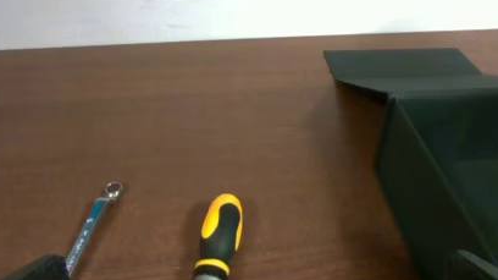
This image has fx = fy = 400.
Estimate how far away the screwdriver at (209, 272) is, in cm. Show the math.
Real span ≈ 2.3 cm
Edge pixels: (194, 270), (227, 276)
Span in pixels = √((227 - 194)² + (276 - 270)²) = 34 px
Depth = focal length × real span / span in pixels = 400 × 2.3 / 34 = 27.1 cm
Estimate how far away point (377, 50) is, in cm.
57.8
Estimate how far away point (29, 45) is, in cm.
57.5
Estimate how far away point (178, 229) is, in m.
0.324
